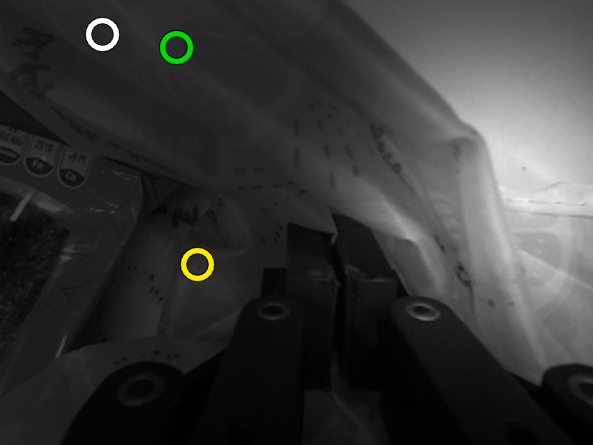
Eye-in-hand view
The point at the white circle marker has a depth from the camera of 62mm.
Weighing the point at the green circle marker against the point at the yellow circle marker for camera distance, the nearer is the point at the green circle marker.
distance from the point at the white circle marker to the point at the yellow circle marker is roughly 47mm
